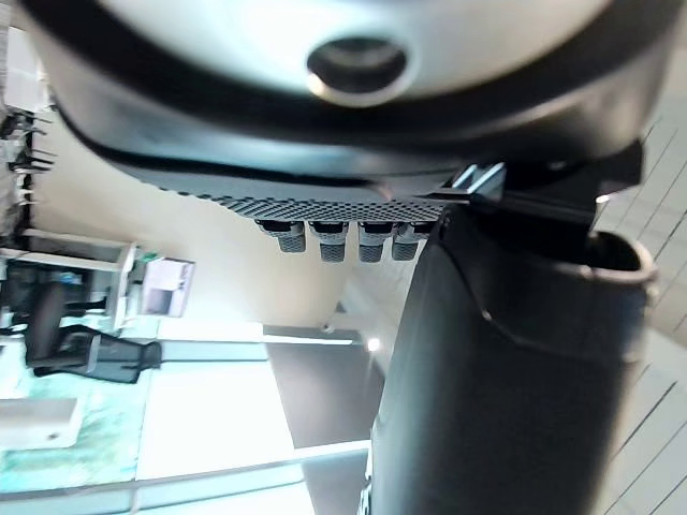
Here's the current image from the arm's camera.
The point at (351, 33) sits 3.7 centimetres from the camera.
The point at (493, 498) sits 6.0 centimetres from the camera.
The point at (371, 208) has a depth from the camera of 7.3 centimetres.
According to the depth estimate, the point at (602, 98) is 4.1 centimetres from the camera.
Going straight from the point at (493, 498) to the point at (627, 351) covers 3.6 centimetres.
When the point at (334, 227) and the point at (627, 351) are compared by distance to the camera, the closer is the point at (627, 351).
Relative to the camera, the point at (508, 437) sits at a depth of 5.7 centimetres.
